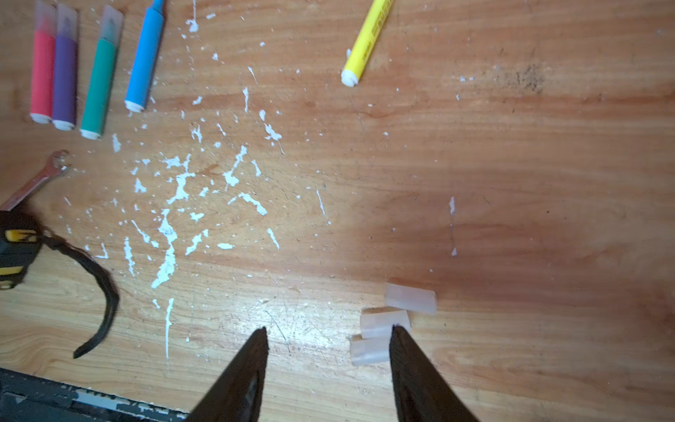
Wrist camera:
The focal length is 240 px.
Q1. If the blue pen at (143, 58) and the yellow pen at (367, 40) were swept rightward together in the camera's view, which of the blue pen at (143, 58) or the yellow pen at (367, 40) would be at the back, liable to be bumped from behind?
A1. The blue pen.

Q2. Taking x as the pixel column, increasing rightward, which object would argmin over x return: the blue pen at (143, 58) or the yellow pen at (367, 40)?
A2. The blue pen.

